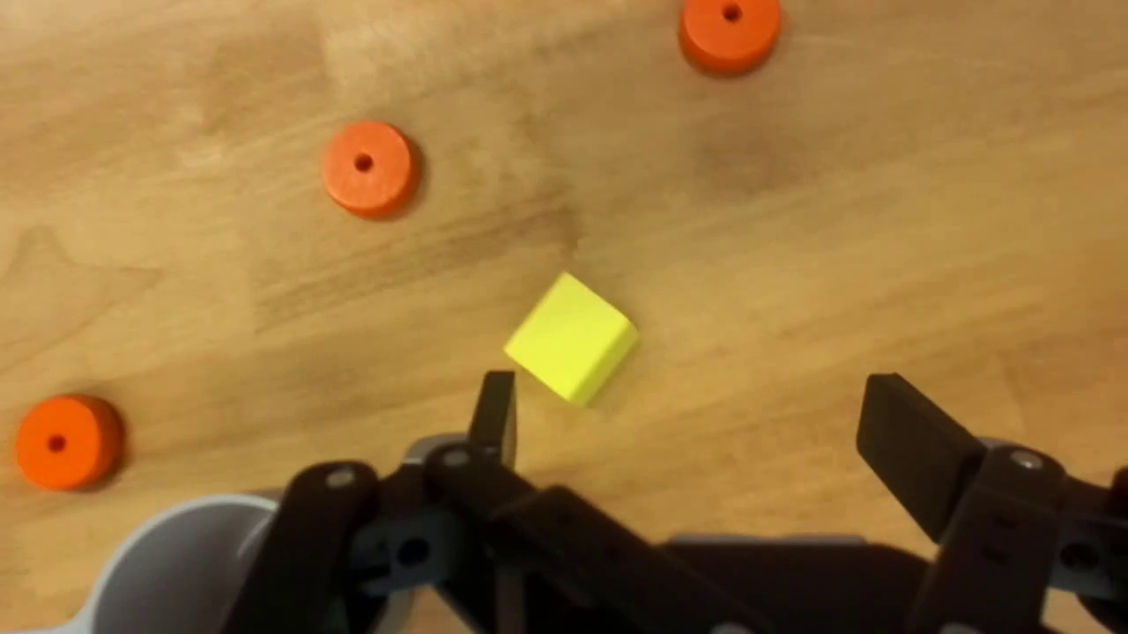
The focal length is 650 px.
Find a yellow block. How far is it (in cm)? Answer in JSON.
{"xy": [572, 339], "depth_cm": 21.3}
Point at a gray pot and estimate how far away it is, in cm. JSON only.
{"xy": [167, 554], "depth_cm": 20.3}
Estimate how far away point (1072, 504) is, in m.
0.11
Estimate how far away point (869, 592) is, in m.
0.09
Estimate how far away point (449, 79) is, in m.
0.26
